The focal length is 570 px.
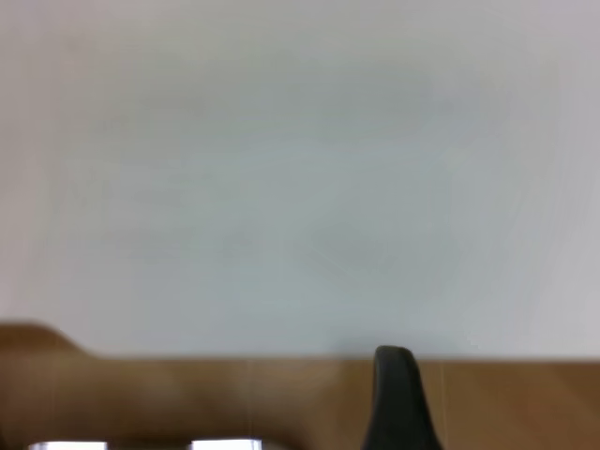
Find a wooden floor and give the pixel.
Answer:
[187, 394]

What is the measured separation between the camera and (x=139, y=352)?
426 millimetres

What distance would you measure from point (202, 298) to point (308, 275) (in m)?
0.084

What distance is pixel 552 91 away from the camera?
1.513 ft

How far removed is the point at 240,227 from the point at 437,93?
191mm

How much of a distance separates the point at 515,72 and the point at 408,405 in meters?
0.427

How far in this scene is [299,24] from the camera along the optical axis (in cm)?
46.6

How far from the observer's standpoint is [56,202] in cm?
44.5

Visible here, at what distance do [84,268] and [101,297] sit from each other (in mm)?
26

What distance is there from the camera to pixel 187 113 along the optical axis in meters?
0.456

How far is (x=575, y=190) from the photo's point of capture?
1.478ft

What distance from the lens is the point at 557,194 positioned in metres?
0.450

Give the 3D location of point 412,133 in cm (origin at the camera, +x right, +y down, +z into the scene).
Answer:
(9.3, -7.7, 45.6)

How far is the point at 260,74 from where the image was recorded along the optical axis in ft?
1.511

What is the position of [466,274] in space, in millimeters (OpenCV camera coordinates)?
(132, 34, 440)
